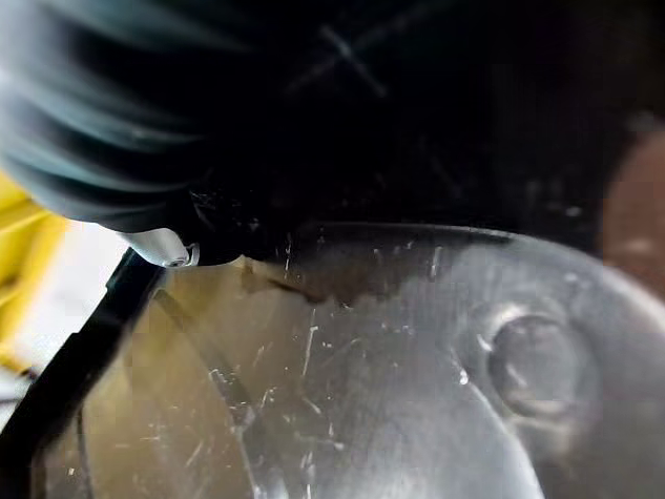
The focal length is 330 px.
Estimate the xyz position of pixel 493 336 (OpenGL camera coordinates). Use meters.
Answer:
(0.041, -0.023, -0.086)

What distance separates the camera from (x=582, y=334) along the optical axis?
0.254 ft

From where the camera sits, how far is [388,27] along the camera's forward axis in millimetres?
72

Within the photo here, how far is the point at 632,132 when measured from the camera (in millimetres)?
80

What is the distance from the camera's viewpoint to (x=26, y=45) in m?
0.055

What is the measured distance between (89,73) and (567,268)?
0.111 metres

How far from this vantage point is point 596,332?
0.250 feet

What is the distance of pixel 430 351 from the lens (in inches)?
3.64

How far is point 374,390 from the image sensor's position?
95mm

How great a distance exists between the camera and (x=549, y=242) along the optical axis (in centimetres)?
8.9

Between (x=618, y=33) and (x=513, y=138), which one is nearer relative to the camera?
(x=618, y=33)

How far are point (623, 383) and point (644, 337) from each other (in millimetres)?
11

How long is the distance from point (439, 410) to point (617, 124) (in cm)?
8.1

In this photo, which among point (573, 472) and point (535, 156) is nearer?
point (573, 472)

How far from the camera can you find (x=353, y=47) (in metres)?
0.074

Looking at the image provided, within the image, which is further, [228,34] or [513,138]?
[513,138]

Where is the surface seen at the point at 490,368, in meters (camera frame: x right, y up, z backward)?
(0.040, -0.030, -0.084)

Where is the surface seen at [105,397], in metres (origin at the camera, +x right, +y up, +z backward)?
(-0.114, -0.075, -0.160)

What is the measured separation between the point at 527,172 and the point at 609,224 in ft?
0.070

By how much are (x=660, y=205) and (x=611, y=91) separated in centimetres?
4.1
